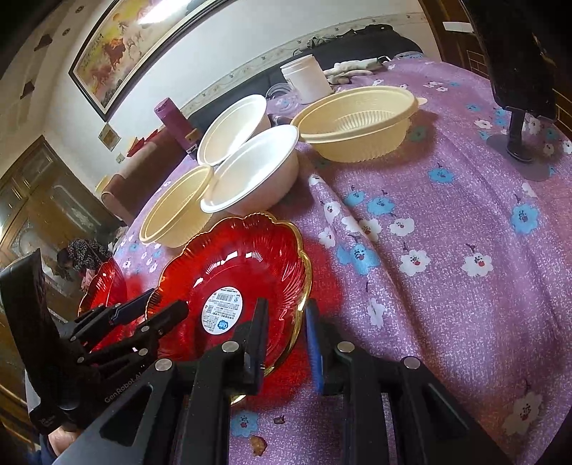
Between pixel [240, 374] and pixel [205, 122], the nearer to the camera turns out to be pixel [240, 374].
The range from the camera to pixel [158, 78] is 1269 mm.
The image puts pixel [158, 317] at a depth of 147 mm.
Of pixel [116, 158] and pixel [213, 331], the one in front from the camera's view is pixel [213, 331].
